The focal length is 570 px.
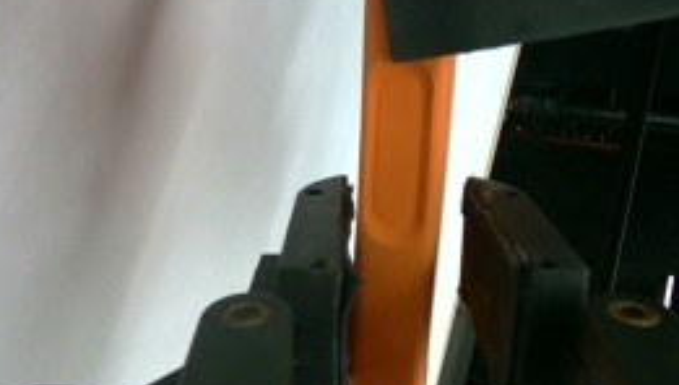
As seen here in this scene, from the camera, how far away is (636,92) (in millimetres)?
1128

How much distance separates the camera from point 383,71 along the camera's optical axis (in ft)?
0.268

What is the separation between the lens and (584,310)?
0.073 meters

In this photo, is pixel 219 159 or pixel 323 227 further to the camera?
pixel 219 159

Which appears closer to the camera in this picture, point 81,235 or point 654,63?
point 81,235

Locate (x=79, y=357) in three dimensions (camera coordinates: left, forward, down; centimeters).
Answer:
(6.6, 14.4, 4.2)

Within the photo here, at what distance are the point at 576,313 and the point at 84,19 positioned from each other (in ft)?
0.391

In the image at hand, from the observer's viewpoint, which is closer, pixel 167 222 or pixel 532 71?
pixel 167 222

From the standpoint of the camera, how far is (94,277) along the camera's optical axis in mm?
144

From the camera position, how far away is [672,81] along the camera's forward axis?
1.555 metres

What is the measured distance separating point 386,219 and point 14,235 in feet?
0.283

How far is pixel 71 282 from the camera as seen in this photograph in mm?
139

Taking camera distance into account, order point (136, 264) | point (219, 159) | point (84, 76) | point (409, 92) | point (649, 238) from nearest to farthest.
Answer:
point (409, 92) → point (84, 76) → point (136, 264) → point (219, 159) → point (649, 238)

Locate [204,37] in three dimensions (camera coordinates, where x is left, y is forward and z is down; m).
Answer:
(0.039, 0.163, -0.044)

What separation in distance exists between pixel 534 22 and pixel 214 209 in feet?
0.427

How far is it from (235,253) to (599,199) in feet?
6.226

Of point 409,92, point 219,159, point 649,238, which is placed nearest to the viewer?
point 409,92

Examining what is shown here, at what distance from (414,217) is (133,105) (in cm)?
9.1

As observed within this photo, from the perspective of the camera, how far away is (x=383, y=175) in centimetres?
8.5

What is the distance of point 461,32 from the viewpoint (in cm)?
7.1

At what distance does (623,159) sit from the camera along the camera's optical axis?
1.112m

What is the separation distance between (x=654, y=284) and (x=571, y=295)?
5.643 ft

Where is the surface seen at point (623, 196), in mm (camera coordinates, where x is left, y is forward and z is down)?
(-563, 1097, 8)
